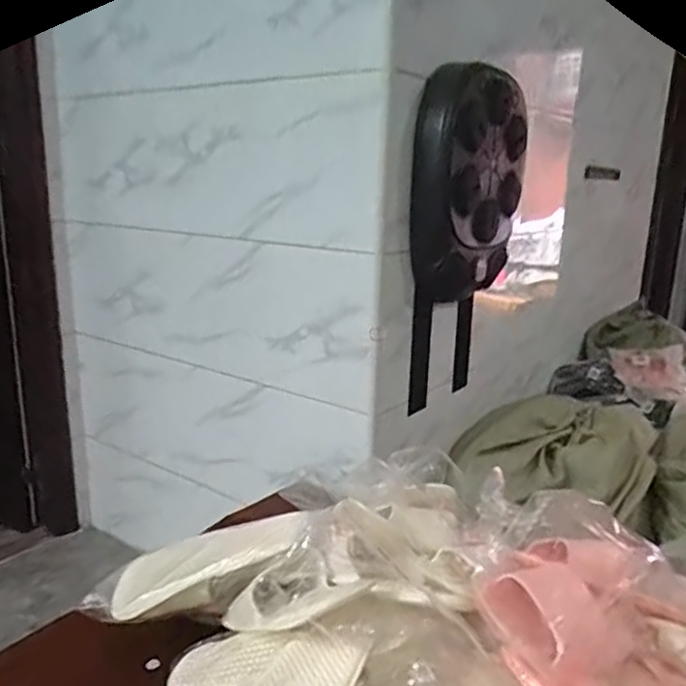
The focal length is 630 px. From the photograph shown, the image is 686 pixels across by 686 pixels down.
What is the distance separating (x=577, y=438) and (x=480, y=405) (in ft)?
1.051

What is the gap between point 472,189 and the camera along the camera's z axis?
1.577 m

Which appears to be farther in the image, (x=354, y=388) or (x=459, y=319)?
(x=459, y=319)

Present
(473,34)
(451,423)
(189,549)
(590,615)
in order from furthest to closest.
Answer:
(451,423) > (473,34) > (189,549) > (590,615)

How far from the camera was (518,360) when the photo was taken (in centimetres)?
230.4

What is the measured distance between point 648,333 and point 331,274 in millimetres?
1547

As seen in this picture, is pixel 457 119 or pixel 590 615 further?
pixel 457 119

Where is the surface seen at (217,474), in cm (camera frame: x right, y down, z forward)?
(-38.7, 40.8, 194.9)

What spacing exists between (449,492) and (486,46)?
53.48 inches

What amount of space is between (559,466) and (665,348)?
116.4cm

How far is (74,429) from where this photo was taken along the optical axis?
7.657 ft

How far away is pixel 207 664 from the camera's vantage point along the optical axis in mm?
643

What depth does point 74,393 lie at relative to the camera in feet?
7.817

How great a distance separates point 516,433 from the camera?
183.9 cm

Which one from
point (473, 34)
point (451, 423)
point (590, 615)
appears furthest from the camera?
point (451, 423)

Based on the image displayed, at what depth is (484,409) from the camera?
2080 millimetres

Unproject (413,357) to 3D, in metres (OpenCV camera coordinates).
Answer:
(0.185, 0.040, 1.663)

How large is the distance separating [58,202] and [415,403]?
1711 mm

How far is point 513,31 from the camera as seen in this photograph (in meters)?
1.770

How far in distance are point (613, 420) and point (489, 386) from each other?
0.390 metres

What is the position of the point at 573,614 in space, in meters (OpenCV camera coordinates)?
(0.211, 0.249, 0.577)

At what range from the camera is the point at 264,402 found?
180.7cm
